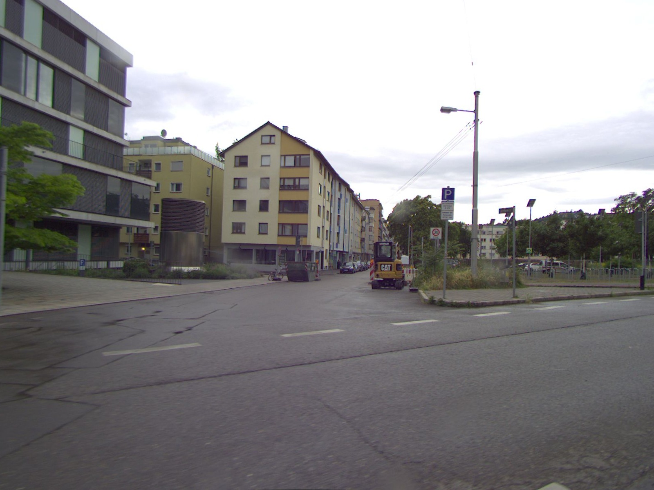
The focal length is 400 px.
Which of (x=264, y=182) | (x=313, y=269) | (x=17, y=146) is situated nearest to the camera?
(x=17, y=146)

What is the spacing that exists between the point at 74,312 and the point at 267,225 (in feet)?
135

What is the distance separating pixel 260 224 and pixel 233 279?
26.9m

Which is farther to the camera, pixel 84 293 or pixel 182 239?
pixel 182 239

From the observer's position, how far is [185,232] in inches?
1181

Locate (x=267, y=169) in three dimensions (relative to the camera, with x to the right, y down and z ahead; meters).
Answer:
(-7.53, -9.10, 50.23)

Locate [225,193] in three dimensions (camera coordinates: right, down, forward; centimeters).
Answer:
(-1306, -640, 5118)

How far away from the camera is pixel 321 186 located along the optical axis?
57803 millimetres

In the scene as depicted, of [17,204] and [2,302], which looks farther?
[17,204]

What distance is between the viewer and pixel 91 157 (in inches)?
1285

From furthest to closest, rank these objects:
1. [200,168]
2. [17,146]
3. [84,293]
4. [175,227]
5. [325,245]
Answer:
[325,245], [200,168], [175,227], [17,146], [84,293]

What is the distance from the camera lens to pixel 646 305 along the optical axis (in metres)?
12.9

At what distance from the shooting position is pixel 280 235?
164ft

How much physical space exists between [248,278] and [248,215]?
85.9 feet

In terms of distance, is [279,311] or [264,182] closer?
[279,311]

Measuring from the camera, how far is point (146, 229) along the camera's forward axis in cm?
5358

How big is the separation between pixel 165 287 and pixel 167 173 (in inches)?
1612

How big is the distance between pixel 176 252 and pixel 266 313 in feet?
73.0

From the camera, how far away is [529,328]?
28.0ft

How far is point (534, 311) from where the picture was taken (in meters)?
11.1

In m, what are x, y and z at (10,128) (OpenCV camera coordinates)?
(-9.48, -3.36, 11.57)

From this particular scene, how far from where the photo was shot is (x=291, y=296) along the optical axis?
14101 millimetres

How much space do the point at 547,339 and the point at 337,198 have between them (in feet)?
198
